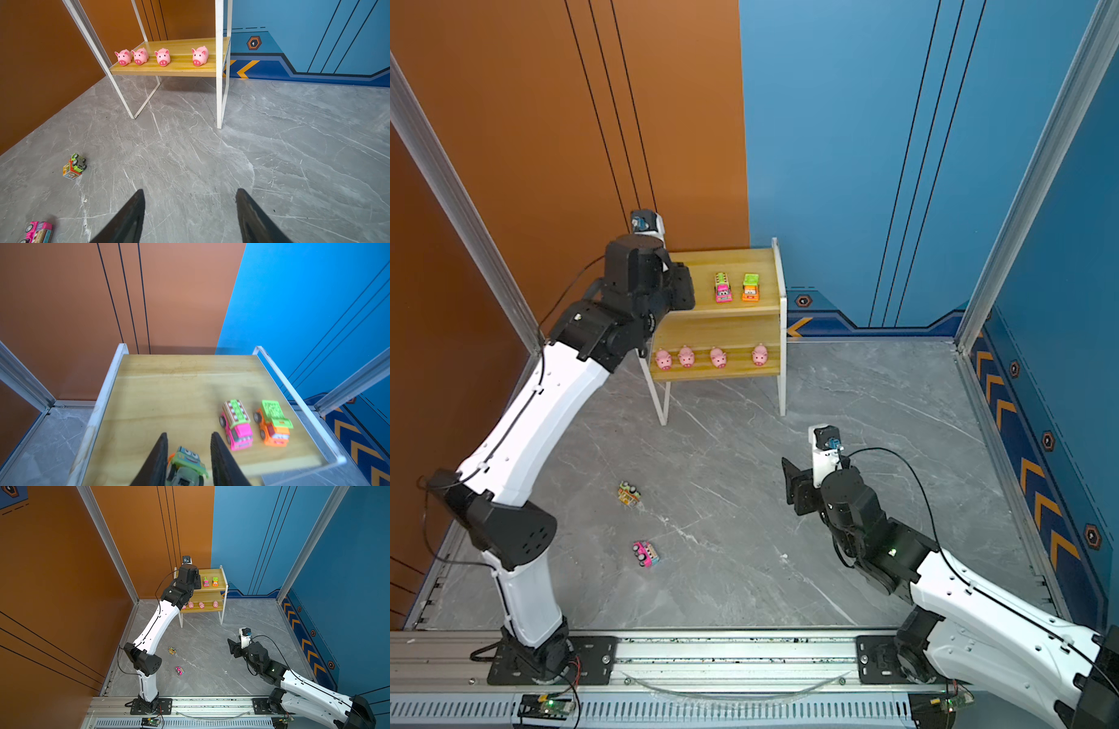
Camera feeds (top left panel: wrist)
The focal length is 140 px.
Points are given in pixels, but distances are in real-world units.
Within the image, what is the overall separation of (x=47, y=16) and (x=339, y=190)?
3.319 ft

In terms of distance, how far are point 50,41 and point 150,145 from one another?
60.8cm

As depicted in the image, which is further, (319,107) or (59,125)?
(59,125)

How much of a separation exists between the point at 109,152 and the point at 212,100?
13.53 inches

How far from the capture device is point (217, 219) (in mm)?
245

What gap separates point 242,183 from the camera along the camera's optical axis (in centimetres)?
27.9

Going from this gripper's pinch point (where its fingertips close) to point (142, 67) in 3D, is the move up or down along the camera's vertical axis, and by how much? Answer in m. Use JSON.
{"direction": "up", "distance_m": 0.164}

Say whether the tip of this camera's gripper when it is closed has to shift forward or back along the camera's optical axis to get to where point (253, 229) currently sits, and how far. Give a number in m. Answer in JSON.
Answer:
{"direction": "back", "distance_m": 0.025}

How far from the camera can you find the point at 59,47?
1.913ft

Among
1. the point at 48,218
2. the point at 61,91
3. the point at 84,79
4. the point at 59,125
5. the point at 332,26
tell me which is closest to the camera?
the point at 48,218

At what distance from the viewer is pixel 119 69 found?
1.132ft

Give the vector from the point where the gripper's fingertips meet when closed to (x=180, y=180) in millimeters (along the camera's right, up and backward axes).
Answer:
(-20, -80, -207)

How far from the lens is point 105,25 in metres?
0.630

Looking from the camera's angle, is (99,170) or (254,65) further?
(254,65)

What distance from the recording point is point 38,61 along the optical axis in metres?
0.529

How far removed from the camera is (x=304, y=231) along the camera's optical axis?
21.9cm

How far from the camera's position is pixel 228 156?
323 mm

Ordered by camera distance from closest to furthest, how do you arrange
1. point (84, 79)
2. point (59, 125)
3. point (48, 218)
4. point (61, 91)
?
1. point (48, 218)
2. point (59, 125)
3. point (61, 91)
4. point (84, 79)

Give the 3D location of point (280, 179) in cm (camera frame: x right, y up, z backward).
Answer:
(18.2, -11.8, -27.4)

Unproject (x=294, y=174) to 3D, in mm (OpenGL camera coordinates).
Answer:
(212, -109, -278)

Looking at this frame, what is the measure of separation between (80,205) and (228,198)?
315 millimetres

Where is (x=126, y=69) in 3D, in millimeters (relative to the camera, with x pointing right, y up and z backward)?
(-160, 114, -344)

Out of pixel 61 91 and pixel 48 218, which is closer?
pixel 48 218

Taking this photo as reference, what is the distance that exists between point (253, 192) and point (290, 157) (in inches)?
4.61

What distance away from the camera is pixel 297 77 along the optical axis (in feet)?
1.628

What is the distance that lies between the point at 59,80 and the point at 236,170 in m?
0.781

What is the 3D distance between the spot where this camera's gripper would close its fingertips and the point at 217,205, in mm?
204
